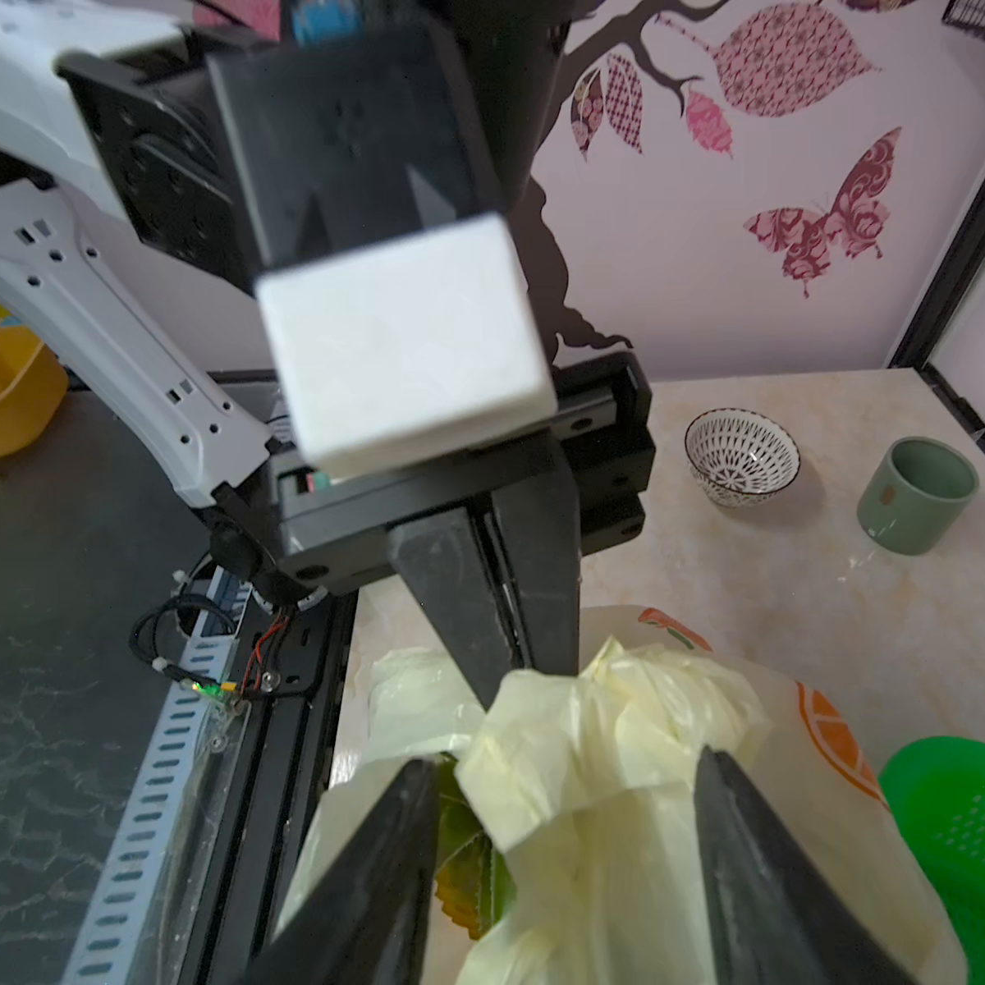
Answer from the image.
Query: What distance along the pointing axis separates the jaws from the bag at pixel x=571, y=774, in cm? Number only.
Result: 0.6
